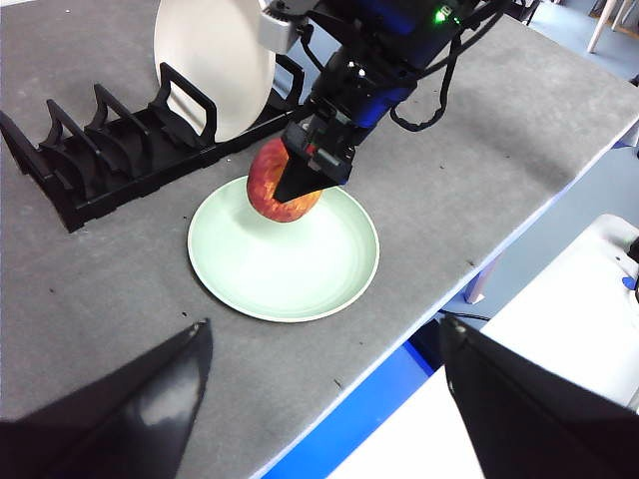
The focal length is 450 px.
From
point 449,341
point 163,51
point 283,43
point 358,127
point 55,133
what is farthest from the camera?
point 163,51

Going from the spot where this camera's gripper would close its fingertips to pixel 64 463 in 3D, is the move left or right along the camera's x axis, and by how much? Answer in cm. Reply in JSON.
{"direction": "left", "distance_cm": 4.0}

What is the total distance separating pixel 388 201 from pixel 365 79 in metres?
0.233

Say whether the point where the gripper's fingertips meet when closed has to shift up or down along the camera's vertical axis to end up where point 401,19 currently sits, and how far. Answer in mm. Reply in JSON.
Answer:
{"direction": "up", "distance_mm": 180}

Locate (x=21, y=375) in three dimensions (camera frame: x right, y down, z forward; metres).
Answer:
(-0.255, 0.113, 0.379)

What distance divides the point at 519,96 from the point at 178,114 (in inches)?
21.55

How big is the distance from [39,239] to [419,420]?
1.347 feet

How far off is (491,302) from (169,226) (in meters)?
1.137

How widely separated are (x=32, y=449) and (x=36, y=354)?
1.297 feet

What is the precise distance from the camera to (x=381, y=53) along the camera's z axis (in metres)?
0.340

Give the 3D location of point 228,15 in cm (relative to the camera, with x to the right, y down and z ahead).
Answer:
(-11.4, -25.8, 52.3)

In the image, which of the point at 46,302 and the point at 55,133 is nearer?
the point at 46,302

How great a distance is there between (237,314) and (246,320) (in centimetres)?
1.1

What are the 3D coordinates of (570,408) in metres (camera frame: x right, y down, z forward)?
(0.044, 0.030, 0.081)

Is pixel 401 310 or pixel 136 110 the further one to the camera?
pixel 136 110

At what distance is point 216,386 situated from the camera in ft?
1.303

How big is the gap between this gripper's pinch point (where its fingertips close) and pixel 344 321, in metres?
0.327

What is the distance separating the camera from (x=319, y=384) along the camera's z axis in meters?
0.412

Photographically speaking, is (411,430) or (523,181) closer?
(411,430)

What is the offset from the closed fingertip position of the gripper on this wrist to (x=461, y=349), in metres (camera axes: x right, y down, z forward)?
(0.034, 0.001, -0.017)

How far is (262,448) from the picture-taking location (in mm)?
373

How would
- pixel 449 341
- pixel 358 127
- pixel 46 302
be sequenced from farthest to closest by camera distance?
pixel 46 302 > pixel 358 127 > pixel 449 341

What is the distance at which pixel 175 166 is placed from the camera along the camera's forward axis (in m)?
0.524

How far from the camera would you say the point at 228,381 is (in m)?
0.402

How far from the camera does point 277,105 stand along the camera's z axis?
61.9 centimetres

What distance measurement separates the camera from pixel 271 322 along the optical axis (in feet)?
1.450

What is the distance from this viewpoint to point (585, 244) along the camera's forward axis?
0.571 m
